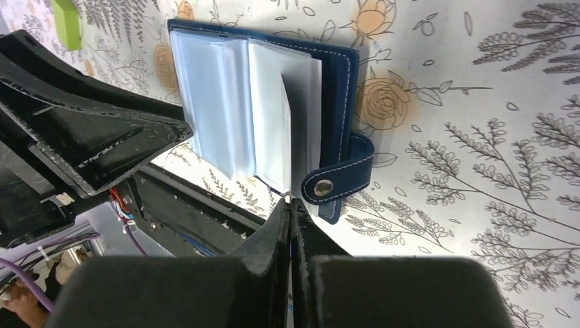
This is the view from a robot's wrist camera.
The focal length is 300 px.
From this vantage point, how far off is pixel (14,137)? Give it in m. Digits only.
0.175
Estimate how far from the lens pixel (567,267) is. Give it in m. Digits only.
0.124
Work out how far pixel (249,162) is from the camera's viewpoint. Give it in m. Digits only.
0.210
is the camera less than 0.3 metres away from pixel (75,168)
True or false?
True.
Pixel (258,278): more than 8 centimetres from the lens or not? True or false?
False.
